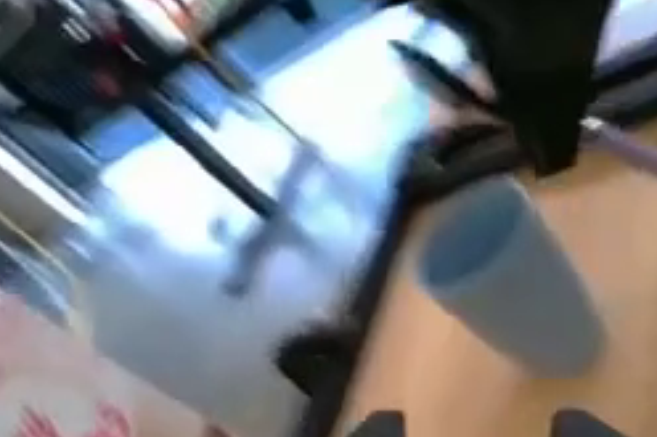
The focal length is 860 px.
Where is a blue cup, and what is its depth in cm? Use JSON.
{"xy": [496, 268], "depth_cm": 43.7}
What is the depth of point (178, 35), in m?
2.321
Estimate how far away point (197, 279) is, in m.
3.447
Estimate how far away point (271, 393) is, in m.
2.522
